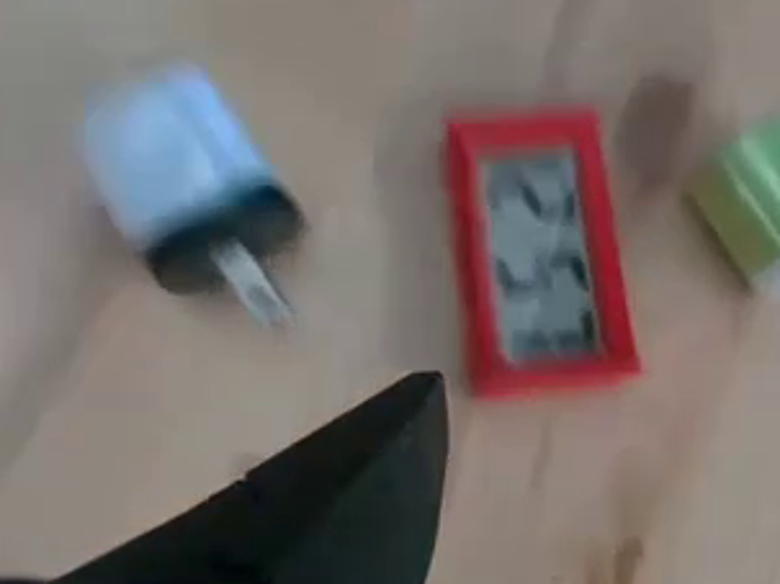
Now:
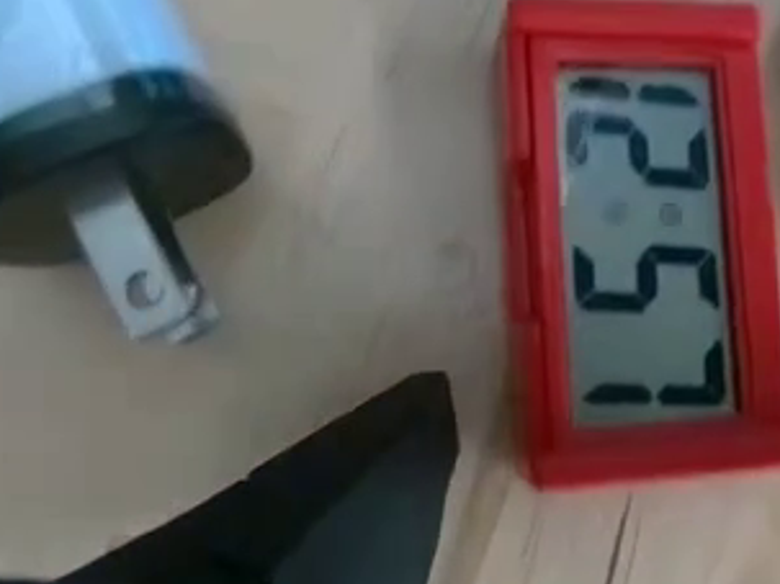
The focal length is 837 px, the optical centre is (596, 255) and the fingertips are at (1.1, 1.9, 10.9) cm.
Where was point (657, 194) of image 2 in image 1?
[545, 224]
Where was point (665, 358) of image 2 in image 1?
[557, 321]
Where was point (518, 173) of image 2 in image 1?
[461, 220]
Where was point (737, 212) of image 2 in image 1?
[593, 230]
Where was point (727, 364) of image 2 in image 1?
[595, 322]
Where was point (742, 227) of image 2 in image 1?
[596, 239]
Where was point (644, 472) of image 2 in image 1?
[548, 386]
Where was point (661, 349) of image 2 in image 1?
[554, 316]
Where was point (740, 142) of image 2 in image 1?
[591, 190]
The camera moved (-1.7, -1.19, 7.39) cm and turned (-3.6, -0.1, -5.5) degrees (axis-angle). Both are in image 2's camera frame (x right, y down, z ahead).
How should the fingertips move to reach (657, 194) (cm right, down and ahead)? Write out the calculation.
In image 1: (545, 224)
Lens distortion: small
Without the rotation = (545, 224) rotated by (3.6, 0.1, 5.5) degrees = (552, 167)
Shift in x = 552 − 657 = -105 px
Pixels from centre = 552 − 596 = -44 px
Depth = (focal length × move right − pixels from centre × move ahead) ÷ shift = (837 × (-1.7) − (-44) × 7.39) ÷ (-105) = (-1422.9 − (-325.16)) ÷ (-105) = -1097.74 ÷ (-105) = 10.5 cm
Right of the camera = (x − centre x) × depth ÷ focal length = (657 − 596) × 10.5 ÷ 837 = 0.8 cm
Down from the camera = (y − centre y) × depth ÷ focal length = (194 − 255) × 10.5 ÷ 837 = -0.8 cm
Offset = (right, down, depth) − fingertips = (0.8, -0.8, 10.5) − (1.1, 1.9, 10.9) = (-0.3, -2.7, -0.4) cm
Between the fingers? no
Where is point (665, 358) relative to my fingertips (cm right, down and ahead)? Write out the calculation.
In image 1: (557, 321)
Lens distortion: small
Without the rotation = (557, 321) rotated by (3.6, 0.1, 5.5) degrees = (555, 264)
Shift in x = 555 − 665 = -110 px
Pixels from centre = 555 − 596 = -41 px
Depth = (focal length × move right − pixels from centre × move ahead) ÷ shift = (837 × (-1.7) − (-41) × 7.39) ÷ (-110) = (-1422.9 − (-302.99)) ÷ (-110) = -1119.91 ÷ (-110) = 10.2 cm
Right of the camera = (x − centre x) × depth ÷ focal length = (665 − 596) × 10.2 ÷ 837 = 0.8 cm
Down from the camera = (y − centre y) × depth ÷ focal length = (358 − 255) × 10.2 ÷ 837 = 1.3 cm
Offset = (right, down, depth) − fingertips = (0.8, 1.3, 10.2) − (1.1, 1.9, 10.9) = (-0.3, -0.6, -0.7) cm
Between the fingers? yes
